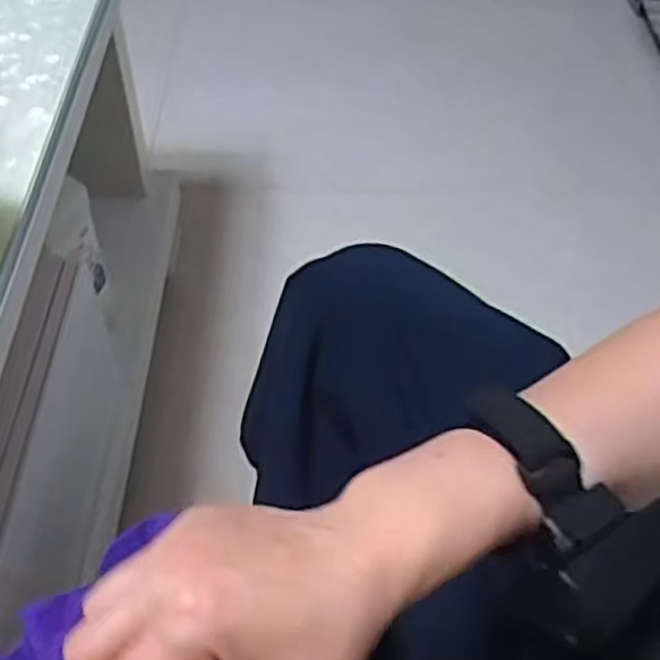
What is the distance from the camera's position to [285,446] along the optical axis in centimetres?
63.1

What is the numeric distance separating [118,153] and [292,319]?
682 mm

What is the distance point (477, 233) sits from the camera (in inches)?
52.81

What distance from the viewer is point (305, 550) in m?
0.30

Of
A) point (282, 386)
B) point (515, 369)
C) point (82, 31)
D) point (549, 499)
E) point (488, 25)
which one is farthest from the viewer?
point (488, 25)

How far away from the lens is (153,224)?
1.08 meters

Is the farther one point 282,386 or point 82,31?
point 82,31

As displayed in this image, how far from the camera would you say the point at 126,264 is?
1.03 m

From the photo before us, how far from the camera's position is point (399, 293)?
55.2 cm

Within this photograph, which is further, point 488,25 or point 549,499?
point 488,25

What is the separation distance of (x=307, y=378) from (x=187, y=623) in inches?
13.39

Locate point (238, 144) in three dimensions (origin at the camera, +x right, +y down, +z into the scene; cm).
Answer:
(-18.6, -37.0, 161.2)

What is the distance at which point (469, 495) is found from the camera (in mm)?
324

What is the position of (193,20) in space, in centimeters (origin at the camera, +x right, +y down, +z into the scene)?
(-28.3, -63.1, 164.8)

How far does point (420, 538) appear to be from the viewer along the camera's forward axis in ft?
1.03

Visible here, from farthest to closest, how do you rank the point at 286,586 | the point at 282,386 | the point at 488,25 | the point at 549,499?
the point at 488,25, the point at 282,386, the point at 549,499, the point at 286,586

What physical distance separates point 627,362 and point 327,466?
271 millimetres

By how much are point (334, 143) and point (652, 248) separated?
0.67 metres

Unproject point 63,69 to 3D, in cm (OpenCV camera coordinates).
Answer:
(-22.3, -21.7, 66.7)

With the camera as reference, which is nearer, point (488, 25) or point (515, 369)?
point (515, 369)

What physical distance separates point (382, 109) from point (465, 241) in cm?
47.3

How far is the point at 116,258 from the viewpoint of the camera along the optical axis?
1.03 metres

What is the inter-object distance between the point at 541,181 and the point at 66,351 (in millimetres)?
929
